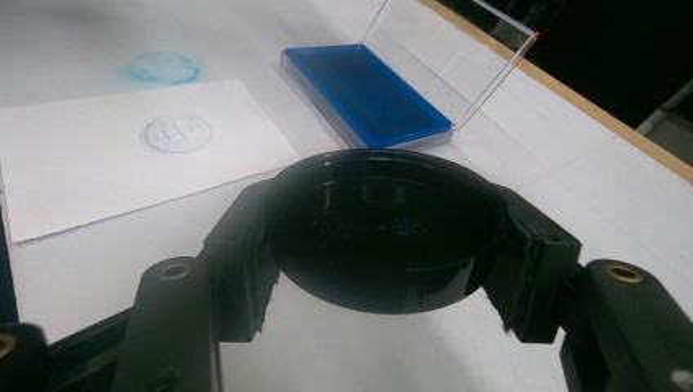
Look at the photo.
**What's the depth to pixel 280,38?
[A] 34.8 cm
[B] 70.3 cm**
A

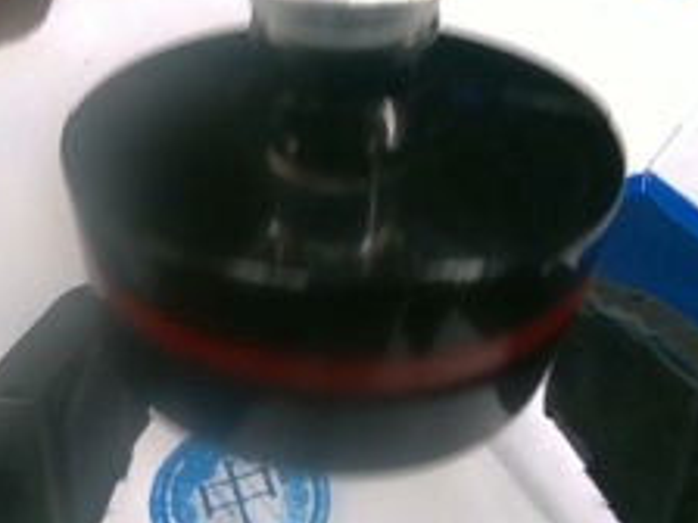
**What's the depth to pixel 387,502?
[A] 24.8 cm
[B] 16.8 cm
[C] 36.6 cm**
B

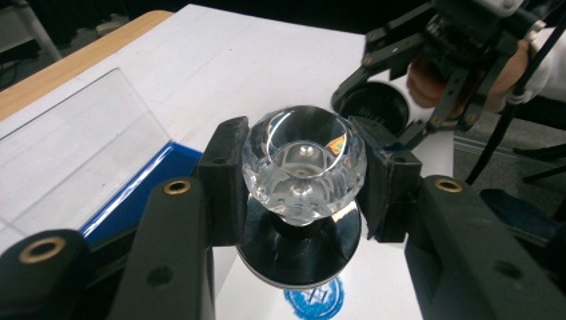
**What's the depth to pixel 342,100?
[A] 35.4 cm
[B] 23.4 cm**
B

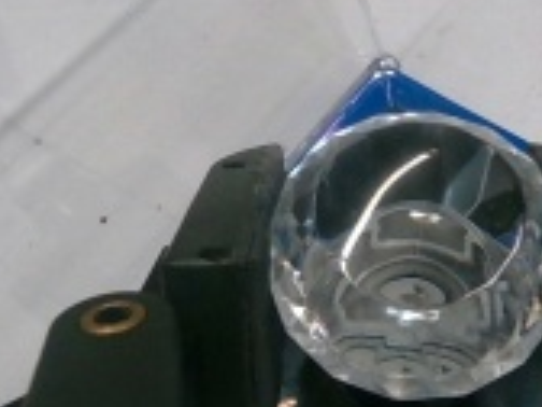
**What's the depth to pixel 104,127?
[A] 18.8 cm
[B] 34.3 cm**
A

